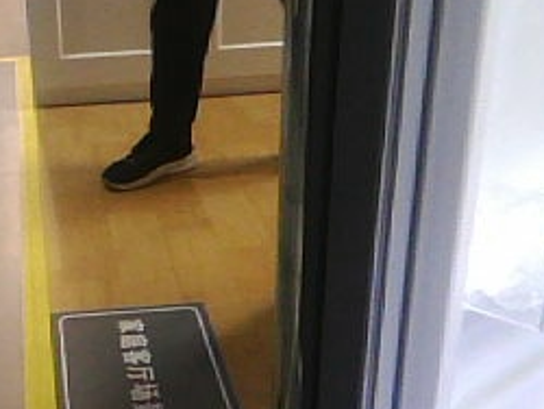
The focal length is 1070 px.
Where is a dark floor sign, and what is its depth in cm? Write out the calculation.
Pixel: (140, 368)
Edges: (62, 377), (222, 364)
Span in the image = sqrt((222 - 62)^2 + (377 - 364)^2) = 161 px
Real span ≈ 28.7 cm
Depth = focal length * real span / span in the image = 1070 * 28.7 / 161 = 190.7 cm
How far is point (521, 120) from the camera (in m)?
0.67
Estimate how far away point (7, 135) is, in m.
3.08
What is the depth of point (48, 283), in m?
2.23
